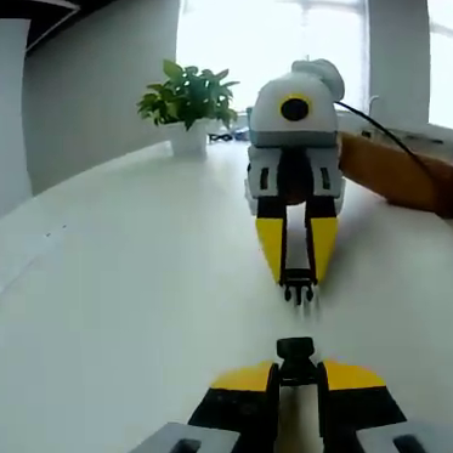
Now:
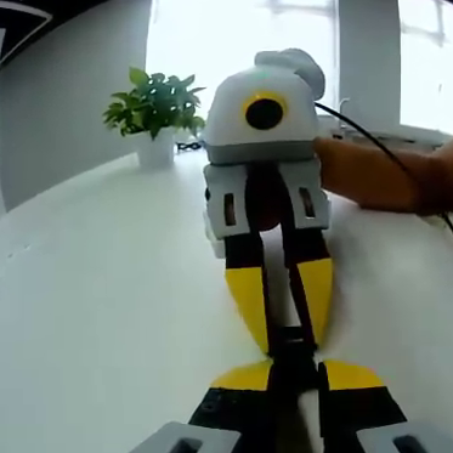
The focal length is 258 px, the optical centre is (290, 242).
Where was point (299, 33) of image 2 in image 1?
[329, 29]
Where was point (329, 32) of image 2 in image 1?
[359, 28]
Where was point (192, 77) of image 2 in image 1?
[226, 71]
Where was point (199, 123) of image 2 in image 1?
[232, 115]
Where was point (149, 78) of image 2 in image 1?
[183, 71]
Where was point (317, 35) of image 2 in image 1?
[347, 32]
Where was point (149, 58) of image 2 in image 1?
[180, 51]
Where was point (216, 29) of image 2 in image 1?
[247, 23]
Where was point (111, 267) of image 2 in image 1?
[151, 247]
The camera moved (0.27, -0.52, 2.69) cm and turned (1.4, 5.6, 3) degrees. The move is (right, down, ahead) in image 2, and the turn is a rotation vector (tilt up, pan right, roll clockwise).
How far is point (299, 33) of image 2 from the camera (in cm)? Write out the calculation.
Same point in image 1: (329, 29)
Lens distortion: too large to triangulate
Depth by eye ≈ 174.3 cm
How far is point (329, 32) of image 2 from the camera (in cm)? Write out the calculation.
Same point in image 1: (359, 28)
Lens distortion: too large to triangulate
Depth by eye ≈ 175.8 cm
